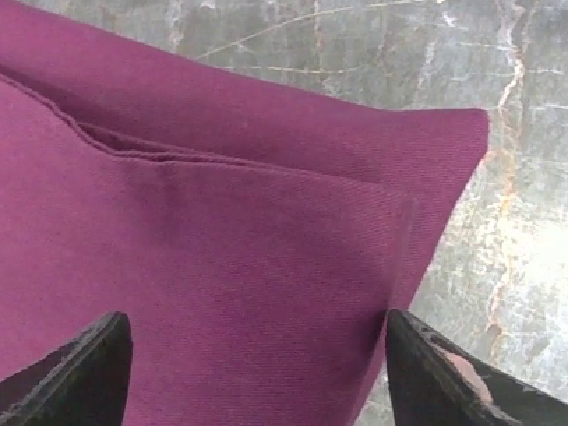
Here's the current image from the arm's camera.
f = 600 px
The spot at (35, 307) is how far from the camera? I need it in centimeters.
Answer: 18.3cm
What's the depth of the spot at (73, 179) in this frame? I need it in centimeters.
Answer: 17.5cm
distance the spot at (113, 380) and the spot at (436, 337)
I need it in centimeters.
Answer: 6.8cm
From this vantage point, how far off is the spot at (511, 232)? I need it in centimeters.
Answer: 22.4cm
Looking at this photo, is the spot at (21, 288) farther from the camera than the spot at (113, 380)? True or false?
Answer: true
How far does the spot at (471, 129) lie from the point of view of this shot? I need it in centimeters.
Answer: 17.0cm
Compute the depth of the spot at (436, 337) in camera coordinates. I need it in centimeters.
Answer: 12.2cm
